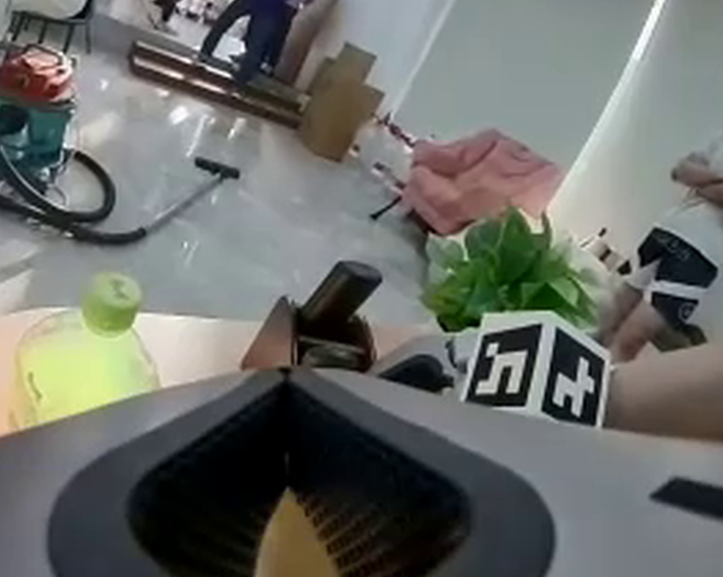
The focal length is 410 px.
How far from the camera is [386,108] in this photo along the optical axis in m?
3.498

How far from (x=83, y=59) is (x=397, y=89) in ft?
8.671

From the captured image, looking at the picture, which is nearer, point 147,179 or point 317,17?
point 147,179

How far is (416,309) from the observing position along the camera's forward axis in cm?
198.0

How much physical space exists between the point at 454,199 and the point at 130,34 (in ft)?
10.200

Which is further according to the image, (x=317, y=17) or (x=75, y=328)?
(x=317, y=17)

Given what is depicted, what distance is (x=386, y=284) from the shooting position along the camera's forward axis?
202.0cm

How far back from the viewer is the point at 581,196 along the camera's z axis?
2.431 metres

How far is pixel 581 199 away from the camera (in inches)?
95.83

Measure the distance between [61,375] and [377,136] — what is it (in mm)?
3195

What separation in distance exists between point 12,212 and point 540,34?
322.9cm

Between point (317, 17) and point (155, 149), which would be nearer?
point (155, 149)

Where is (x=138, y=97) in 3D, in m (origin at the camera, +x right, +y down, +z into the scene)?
(-1.458, -1.214, 2.261)

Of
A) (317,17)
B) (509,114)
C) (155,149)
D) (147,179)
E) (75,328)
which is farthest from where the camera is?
(317,17)

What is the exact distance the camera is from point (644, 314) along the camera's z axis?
1.473 meters

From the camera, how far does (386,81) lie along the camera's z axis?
3.455 metres

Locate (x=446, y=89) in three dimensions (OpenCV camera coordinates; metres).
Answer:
(0.745, -1.570, 3.126)

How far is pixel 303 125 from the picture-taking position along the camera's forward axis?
11.404ft

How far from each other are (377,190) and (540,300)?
8.968 feet

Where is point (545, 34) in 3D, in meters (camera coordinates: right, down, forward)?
(1.374, -1.674, 2.499)

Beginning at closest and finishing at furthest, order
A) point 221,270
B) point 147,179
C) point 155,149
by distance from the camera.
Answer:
point 221,270
point 147,179
point 155,149

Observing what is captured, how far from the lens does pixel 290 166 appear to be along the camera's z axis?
268.5 centimetres

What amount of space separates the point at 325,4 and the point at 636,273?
3.885 m
